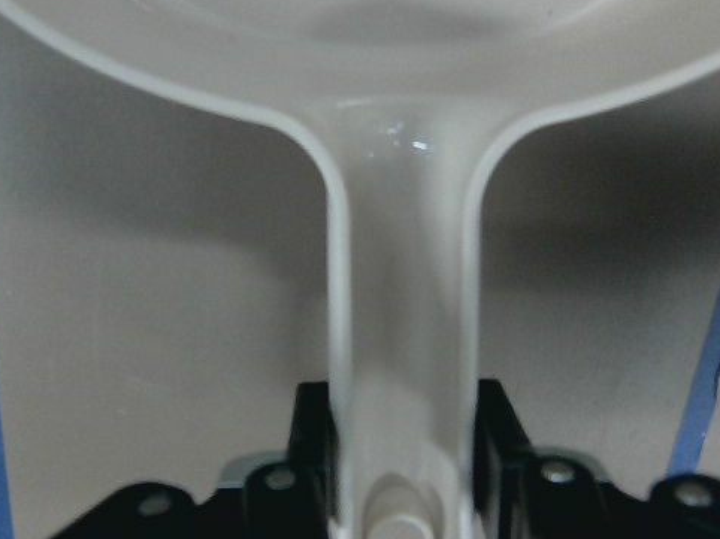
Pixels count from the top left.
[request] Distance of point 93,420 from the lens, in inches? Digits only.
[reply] 9
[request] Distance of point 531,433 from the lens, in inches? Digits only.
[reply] 9
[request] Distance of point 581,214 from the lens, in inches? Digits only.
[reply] 8
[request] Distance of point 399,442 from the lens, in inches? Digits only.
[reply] 6
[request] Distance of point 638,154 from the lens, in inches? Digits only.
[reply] 8
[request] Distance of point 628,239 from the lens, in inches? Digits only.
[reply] 8
